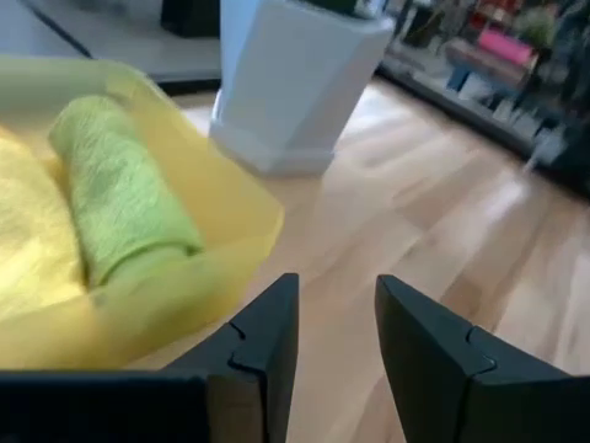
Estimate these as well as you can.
<question>distance from camera to the point at (321,128)? Reply in plain English.</question>
<answer>Measured from the camera, the point at (321,128) is 33.9 cm away.</answer>
<question>distance from camera to the point at (289,90)? Reply in plain English.</question>
<answer>Measured from the camera, the point at (289,90) is 30.4 cm away.</answer>
<question>distance from camera to the point at (396,186)? Reply in plain English.</question>
<answer>Measured from the camera, the point at (396,186) is 42.1 cm away.</answer>
